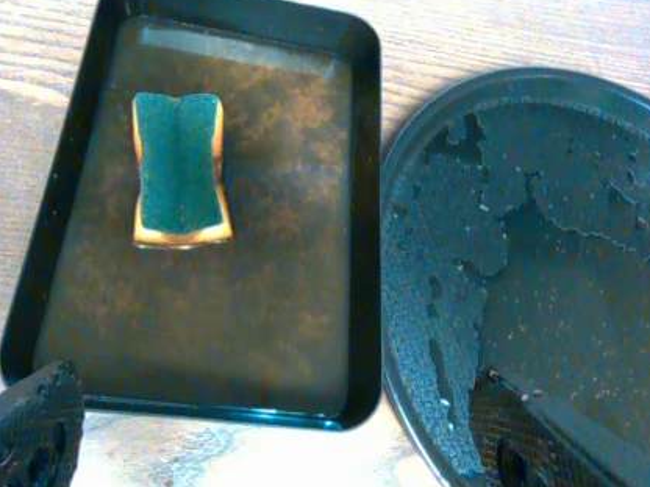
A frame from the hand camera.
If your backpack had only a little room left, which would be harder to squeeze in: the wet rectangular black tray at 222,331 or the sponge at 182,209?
The wet rectangular black tray.
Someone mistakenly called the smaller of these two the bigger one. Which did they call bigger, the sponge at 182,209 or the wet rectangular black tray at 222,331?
The sponge.
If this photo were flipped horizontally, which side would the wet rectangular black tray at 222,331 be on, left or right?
Right.
